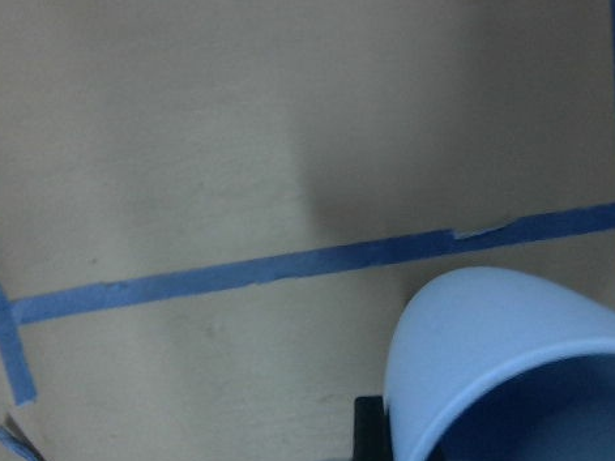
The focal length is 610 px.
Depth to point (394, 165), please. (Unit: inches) about 8 inches
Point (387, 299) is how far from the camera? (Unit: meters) about 0.23 meters
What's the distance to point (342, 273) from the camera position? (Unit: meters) about 0.23 meters
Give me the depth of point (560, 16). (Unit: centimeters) about 20 centimeters
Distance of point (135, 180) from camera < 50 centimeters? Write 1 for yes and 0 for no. 1
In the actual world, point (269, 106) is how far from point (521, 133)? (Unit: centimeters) about 9 centimeters
